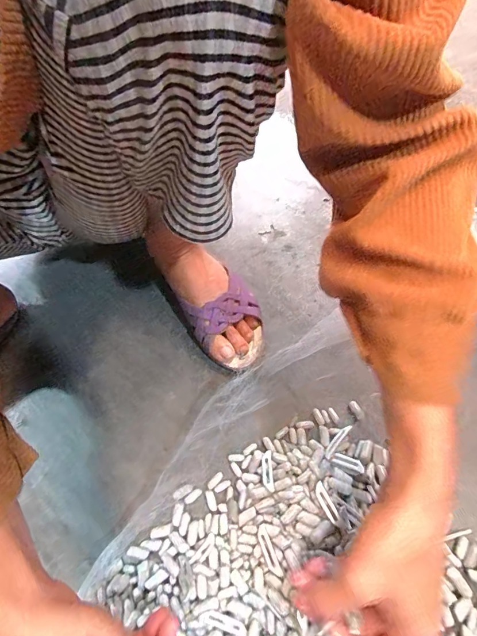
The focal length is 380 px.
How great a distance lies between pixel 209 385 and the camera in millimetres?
431

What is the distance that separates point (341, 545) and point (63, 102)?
1.277ft

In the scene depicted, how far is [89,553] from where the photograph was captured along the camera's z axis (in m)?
0.36

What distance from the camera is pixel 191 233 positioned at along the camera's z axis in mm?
275

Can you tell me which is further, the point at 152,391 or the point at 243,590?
the point at 152,391

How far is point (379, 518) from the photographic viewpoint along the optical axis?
23.1cm

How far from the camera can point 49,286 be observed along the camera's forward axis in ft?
1.75

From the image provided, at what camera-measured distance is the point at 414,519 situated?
22.3cm

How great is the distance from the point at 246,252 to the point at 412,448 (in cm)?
36.0

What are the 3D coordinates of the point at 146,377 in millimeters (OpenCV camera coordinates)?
(-107, 69, 449)

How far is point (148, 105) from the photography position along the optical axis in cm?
19.0

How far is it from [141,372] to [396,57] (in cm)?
38.5

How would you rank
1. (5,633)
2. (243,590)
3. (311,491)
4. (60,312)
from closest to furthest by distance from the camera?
(5,633)
(243,590)
(311,491)
(60,312)

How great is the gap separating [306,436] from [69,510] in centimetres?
24.6

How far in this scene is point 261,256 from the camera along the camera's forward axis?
52.4 cm

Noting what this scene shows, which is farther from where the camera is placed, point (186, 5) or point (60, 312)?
point (60, 312)

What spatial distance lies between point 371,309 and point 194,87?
0.16 m

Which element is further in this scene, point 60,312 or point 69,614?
point 60,312

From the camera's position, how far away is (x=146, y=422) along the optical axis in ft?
1.38

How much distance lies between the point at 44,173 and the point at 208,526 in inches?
13.73

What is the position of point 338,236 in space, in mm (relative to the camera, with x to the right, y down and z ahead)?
(68, -55, 261)

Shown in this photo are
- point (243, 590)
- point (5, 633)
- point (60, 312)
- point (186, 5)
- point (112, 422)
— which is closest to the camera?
point (186, 5)

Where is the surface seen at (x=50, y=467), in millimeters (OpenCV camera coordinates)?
(-196, 155, 400)
